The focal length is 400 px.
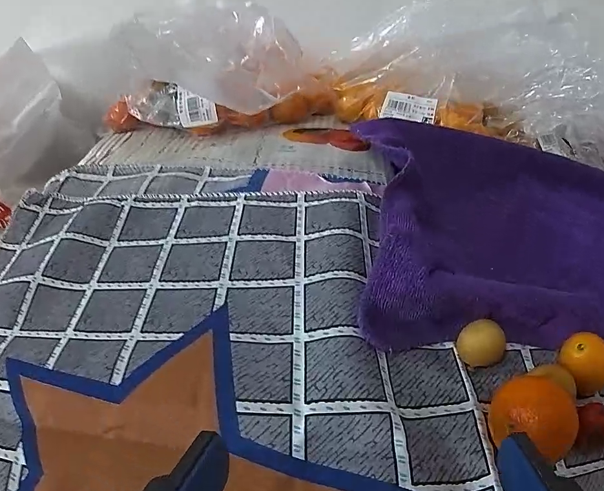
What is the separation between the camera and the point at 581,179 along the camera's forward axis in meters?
0.32

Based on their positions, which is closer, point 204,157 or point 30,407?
point 30,407

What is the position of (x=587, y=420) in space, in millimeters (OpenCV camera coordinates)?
(132, 76, 136)

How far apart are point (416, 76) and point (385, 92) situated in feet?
0.12

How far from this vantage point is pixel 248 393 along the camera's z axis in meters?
0.16

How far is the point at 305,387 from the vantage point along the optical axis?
0.540 ft

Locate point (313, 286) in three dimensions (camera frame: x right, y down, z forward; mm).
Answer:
(6, 22, 210)

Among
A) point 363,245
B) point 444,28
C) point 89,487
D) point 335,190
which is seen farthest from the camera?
point 444,28

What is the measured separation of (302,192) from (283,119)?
0.466 feet

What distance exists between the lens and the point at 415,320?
0.573ft

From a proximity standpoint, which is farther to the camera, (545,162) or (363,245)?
(545,162)

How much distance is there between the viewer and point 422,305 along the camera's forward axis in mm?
170

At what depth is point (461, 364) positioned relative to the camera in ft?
0.58

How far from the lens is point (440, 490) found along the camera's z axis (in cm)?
12.6

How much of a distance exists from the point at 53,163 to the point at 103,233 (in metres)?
0.25

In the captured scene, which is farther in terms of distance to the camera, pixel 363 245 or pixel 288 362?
pixel 363 245

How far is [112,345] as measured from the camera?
0.586 feet

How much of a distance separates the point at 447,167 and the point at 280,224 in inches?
6.02

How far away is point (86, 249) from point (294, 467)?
0.628ft

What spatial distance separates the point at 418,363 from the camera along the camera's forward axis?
0.584 feet

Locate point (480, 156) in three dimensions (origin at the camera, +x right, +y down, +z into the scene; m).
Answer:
(0.153, -0.085, 0.321)

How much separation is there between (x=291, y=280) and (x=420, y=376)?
0.09 meters

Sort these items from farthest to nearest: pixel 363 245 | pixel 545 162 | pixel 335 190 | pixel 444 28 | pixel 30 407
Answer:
pixel 444 28, pixel 545 162, pixel 335 190, pixel 363 245, pixel 30 407
